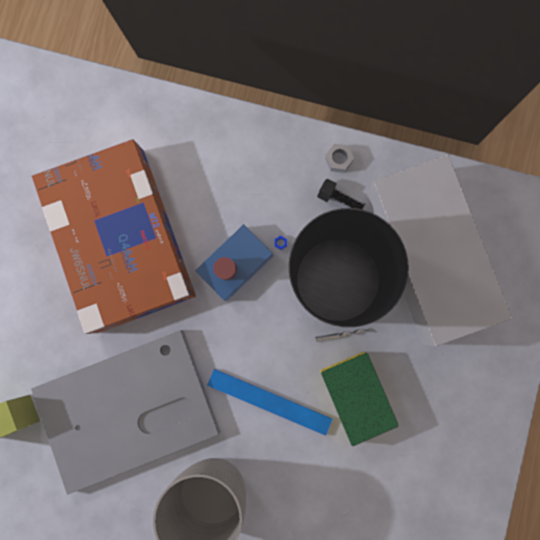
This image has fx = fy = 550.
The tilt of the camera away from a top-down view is 6 degrees.
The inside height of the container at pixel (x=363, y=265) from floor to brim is 16.7 cm.
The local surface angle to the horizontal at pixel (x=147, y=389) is 0 degrees.
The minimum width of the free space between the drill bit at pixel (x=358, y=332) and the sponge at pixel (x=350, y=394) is 2.2 cm.
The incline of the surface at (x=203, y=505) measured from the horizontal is 0 degrees.
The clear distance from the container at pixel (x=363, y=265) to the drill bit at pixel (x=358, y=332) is 1.3 cm.
